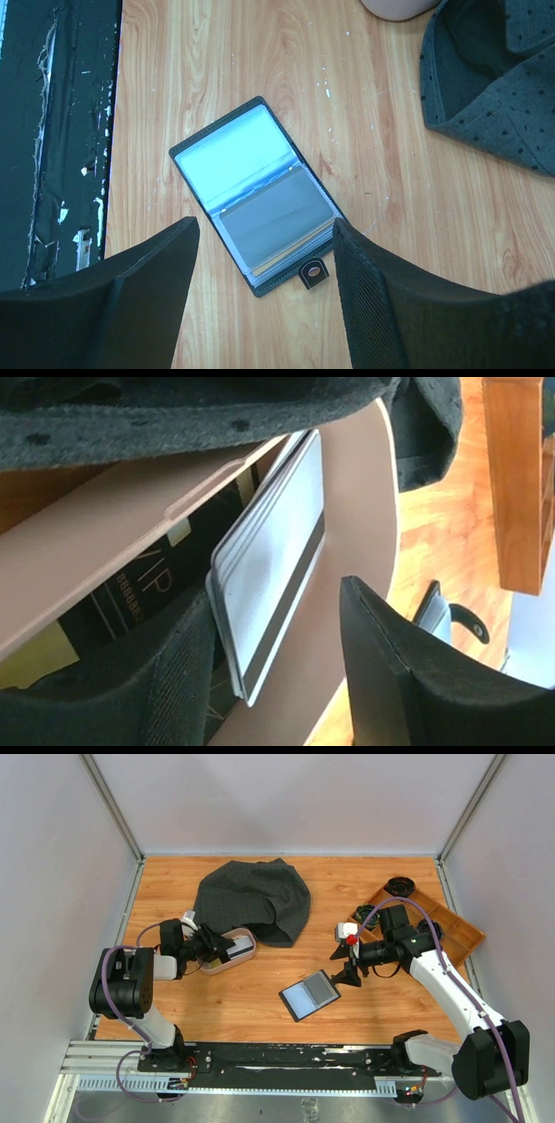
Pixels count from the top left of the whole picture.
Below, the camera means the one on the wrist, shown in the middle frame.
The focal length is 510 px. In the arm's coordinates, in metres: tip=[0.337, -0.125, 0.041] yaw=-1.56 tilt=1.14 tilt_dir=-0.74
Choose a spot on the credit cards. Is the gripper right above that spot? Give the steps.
Credit cards: at (269, 551)
Spot straight below the gripper: (258, 573)
Error right in the picture ≈ 0.008 m
Error up in the picture ≈ 0.005 m
Picture right, in the arm's axes = (cos(yaw), sin(yaw)) = (cos(-1.56), sin(-1.56)) = (0.011, -1.000)
Picture up, in the arm's axes = (-sin(yaw), cos(yaw)) = (1.000, 0.011)
Move = error right × picture right + error up × picture up = 0.008 × (0.011, -1.000) + 0.005 × (1.000, 0.011) = (0.005, -0.008) m
New position = tip + move = (0.337, -0.125) + (0.005, -0.008) = (0.342, -0.133) m
Length of the move = √(0.005² + (-0.008)²) = 0.009 m
Lined up (within 0.02 m)? 0.009 < 0.02, so yes
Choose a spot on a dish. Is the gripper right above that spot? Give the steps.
Dish: at (361, 499)
Spot straight below the gripper: (258, 573)
Error right in the picture ≈ 0.063 m
Error up in the picture ≈ 0.018 m
Picture right, in the arm's axes = (cos(yaw), sin(yaw)) = (cos(-1.56), sin(-1.56)) = (0.011, -1.000)
Picture up, in the arm's axes = (-sin(yaw), cos(yaw)) = (1.000, 0.011)
Move = error right × picture right + error up × picture up = 0.063 × (0.011, -1.000) + 0.018 × (1.000, 0.011) = (0.019, -0.063) m
New position = tip + move = (0.337, -0.125) + (0.019, -0.063) = (0.356, -0.188) m
Length of the move = √(0.019² + (-0.063)²) = 0.066 m
Lined up (within 0.02 m)? 0.066 ≥ 0.02, so no
